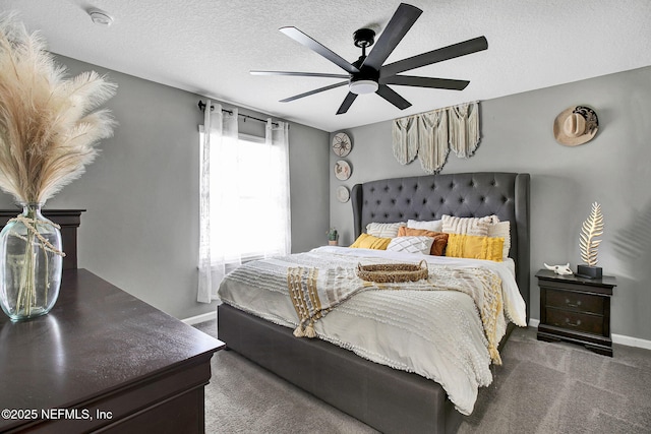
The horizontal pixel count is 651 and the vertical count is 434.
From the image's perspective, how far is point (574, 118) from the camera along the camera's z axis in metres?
3.00

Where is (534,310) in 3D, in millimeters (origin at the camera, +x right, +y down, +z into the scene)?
(2224, 996, 3262)

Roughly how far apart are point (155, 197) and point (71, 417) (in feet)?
9.83

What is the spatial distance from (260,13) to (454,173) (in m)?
2.80

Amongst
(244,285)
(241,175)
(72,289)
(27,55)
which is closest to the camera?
(27,55)

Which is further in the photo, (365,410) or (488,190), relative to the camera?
(488,190)

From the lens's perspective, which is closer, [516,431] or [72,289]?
[72,289]

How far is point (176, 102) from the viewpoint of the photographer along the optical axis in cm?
325

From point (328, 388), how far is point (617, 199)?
3.14 meters

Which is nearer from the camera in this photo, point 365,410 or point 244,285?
point 365,410

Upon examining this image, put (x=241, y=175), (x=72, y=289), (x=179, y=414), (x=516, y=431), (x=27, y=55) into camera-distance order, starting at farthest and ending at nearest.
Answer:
(x=241, y=175), (x=516, y=431), (x=72, y=289), (x=27, y=55), (x=179, y=414)

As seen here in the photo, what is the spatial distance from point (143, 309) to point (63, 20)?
91.0 inches

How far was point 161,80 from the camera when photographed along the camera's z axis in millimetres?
3059

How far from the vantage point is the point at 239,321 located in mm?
2475

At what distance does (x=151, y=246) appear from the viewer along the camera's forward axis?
3084 millimetres

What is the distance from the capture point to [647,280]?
2746mm

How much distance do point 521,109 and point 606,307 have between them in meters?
2.10

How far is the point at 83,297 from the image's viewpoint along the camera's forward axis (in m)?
1.08

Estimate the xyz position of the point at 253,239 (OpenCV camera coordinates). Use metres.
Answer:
(-0.92, 0.29, 3.94)

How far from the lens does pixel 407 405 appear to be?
1.51m

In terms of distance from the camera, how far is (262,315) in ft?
7.59

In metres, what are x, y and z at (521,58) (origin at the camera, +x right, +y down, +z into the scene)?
(1.66, -1.34, 2.60)

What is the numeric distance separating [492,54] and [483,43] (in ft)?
3.56
